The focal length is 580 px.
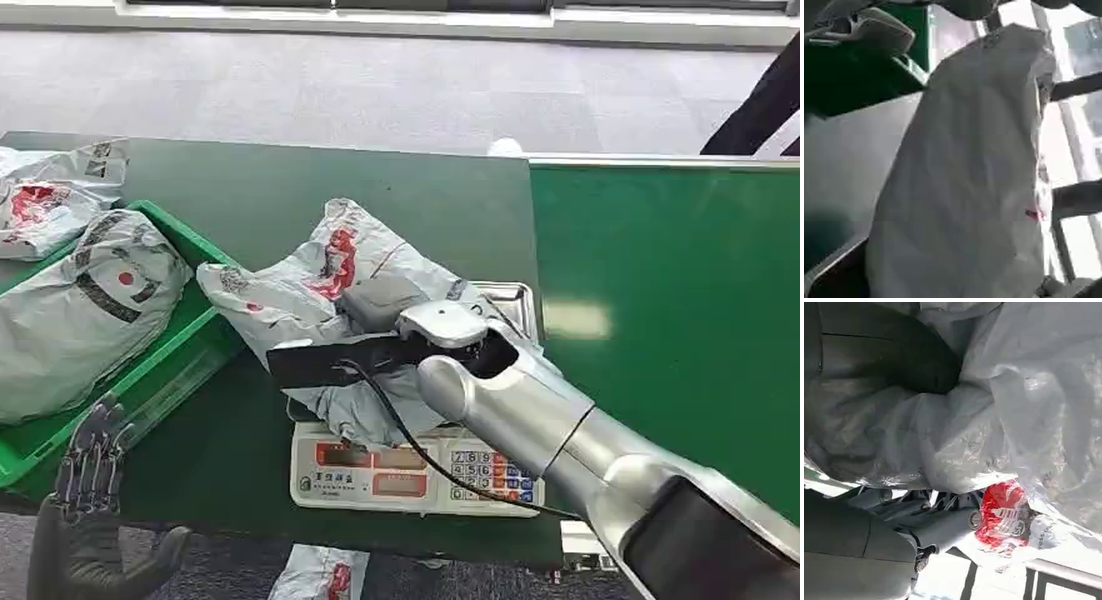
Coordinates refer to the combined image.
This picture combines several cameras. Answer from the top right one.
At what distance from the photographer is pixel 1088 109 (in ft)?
9.314

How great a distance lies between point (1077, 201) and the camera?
2883 mm

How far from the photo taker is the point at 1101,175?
112.70 inches

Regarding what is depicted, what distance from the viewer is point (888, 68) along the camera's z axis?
0.423 metres
